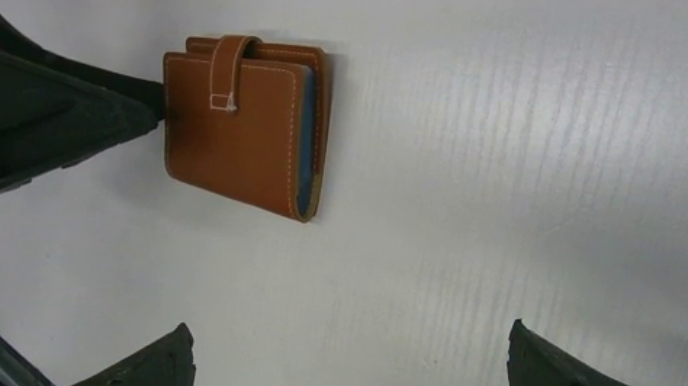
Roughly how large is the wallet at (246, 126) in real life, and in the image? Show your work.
Physical span ~ 7.9 cm
Edges: (246, 37), (246, 203)
Span in pixels = 203 - 37 = 166 px
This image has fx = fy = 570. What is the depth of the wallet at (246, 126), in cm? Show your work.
Distance from the camera = focal length * physical span / span in pixels = 570 * 7.9 / 166 = 27.1 cm
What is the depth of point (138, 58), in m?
0.362
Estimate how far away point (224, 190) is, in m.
0.294
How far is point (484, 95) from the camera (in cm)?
21.9
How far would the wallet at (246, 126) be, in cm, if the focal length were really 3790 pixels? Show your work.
Distance from the camera = focal length * physical span / span in pixels = 3790 * 7.9 / 166 = 180.4 cm
